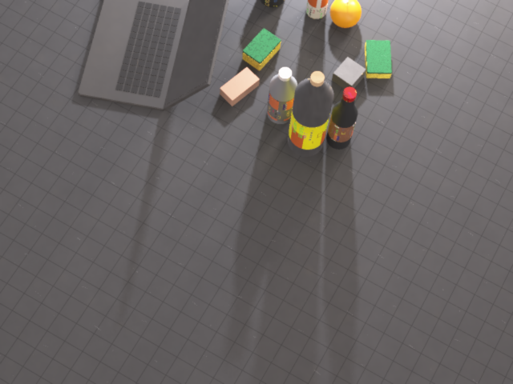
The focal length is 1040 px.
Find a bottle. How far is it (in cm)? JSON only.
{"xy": [310, 115], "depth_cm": 232.5}
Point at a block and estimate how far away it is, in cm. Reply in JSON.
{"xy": [239, 86], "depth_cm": 255.5}
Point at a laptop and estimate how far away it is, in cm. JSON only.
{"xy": [153, 51], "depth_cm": 260.6}
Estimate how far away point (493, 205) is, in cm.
248.9
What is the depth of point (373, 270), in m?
2.410
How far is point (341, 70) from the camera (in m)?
2.579
